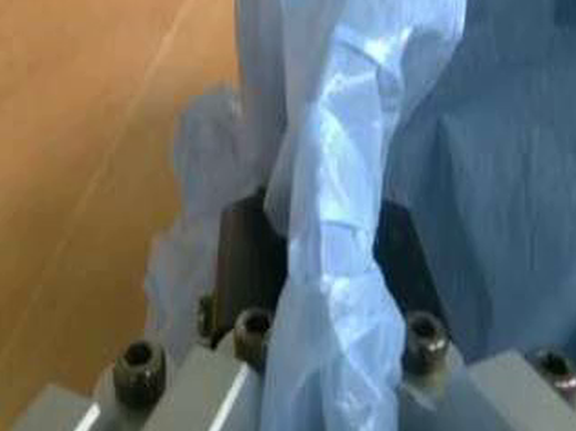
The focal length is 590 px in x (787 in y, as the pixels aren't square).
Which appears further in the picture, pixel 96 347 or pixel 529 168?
pixel 96 347

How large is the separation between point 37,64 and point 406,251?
395 mm

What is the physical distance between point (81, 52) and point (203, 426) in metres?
0.416

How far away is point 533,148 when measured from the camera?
0.754ft

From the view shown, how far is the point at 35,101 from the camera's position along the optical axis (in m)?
0.428

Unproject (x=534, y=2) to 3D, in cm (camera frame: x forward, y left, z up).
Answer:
(20.9, -8.7, 5.6)

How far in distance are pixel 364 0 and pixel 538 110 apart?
15.4 centimetres

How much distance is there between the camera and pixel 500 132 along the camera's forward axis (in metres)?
0.233

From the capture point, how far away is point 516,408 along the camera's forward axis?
75mm

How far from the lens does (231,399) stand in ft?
0.264

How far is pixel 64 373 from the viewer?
378 millimetres

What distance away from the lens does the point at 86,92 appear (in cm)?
43.7

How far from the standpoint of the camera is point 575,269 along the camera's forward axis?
0.232m

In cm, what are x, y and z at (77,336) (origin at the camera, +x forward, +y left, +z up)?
(38.6, 14.1, -6.1)

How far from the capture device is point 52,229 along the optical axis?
403 mm

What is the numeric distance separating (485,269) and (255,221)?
0.154 meters

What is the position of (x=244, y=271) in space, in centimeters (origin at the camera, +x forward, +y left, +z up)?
(11.0, 0.8, -0.8)

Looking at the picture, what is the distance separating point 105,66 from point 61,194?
0.281 ft

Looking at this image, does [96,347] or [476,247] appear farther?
[96,347]

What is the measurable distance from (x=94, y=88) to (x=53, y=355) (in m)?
0.154
